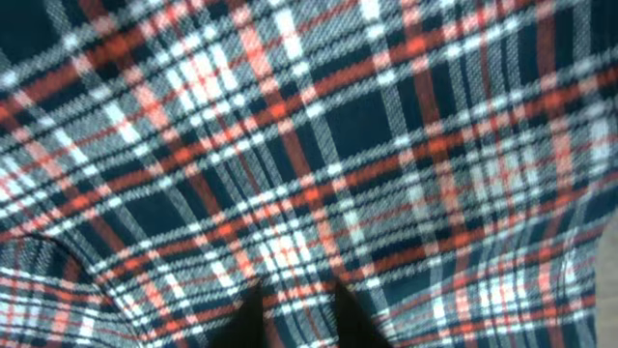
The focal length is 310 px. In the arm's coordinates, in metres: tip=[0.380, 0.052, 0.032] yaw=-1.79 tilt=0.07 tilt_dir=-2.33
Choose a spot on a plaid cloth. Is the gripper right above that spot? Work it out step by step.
Plaid cloth: at (365, 141)
Going straight down, the gripper lands at: (301, 226)
Offset right in the picture ≈ 0.023 m
Offset up in the picture ≈ 0.034 m
Picture right, in the arm's axes = (cos(yaw), sin(yaw)) = (cos(-1.79), sin(-1.79)) = (-0.217, -0.976)
Picture up, in the arm's axes = (-sin(yaw), cos(yaw)) = (0.976, -0.217)
Move = offset right * picture right + offset up * picture up = 0.023 * (-0.217, -0.976) + 0.034 * (0.976, -0.217) = (0.028, -0.030) m
New position = tip + move = (0.380, 0.052) + (0.028, -0.030) = (0.408, 0.022) m
Length of the move = sqrt(0.028^2 + (-0.030)^2) = 0.041 m
Lined up (within 0.02 m)? 0.041 >= 0.02, so no
